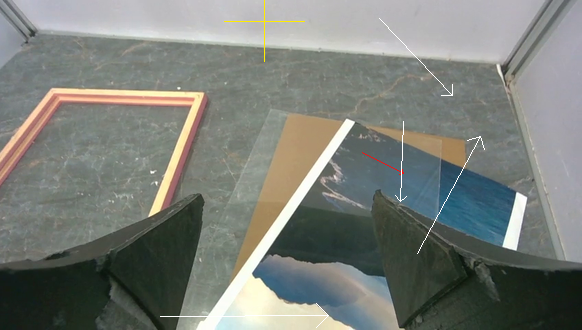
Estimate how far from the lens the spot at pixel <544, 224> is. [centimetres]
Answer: approximately 41.1cm
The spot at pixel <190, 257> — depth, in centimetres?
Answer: approximately 12.8cm
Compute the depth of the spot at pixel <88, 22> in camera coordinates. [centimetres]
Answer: approximately 74.3cm
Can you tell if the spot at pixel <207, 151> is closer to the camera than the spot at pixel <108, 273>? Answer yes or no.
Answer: no
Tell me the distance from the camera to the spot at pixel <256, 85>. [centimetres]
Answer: approximately 59.8cm
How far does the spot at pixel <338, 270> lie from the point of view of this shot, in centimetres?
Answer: approximately 39.0cm
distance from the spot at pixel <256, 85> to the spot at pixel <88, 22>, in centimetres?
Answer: approximately 50.7cm
